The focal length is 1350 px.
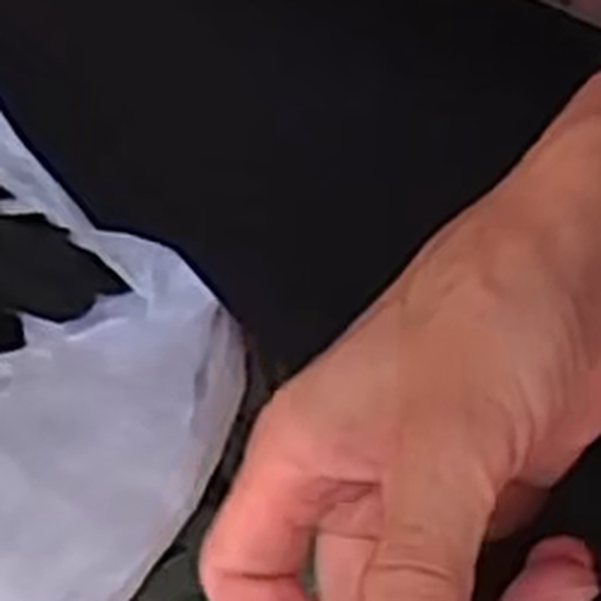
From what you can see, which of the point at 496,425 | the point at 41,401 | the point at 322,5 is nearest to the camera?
the point at 496,425

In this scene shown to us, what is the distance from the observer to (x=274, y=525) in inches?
11.55

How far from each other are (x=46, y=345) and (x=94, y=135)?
8.2cm

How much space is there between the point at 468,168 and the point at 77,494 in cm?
18.0

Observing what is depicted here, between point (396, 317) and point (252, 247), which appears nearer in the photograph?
point (396, 317)

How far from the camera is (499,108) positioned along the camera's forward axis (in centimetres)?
47.7

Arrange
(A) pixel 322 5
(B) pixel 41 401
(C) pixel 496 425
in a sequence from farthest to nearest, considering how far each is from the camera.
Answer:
(A) pixel 322 5 → (B) pixel 41 401 → (C) pixel 496 425

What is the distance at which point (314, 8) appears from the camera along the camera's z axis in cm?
49.7

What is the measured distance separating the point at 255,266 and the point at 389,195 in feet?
0.205

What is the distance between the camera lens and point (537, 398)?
0.263 meters

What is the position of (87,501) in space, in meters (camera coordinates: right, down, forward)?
(-0.071, 0.067, 0.458)

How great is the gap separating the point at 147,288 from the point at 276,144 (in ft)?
0.241

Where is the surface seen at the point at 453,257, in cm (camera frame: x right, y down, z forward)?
(3.2, -0.9, 27.8)

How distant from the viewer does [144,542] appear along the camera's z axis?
479mm

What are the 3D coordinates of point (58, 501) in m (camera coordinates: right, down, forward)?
(-0.080, 0.067, 0.453)

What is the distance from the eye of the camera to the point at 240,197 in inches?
20.28

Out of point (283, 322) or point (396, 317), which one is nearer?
point (396, 317)

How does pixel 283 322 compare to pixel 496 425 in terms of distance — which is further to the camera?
pixel 283 322

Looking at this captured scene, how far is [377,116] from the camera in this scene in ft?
1.607

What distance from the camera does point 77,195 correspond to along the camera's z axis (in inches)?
20.56

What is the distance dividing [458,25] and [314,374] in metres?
0.235

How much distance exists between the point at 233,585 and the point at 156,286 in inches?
9.03

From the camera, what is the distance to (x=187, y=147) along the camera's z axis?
508 mm
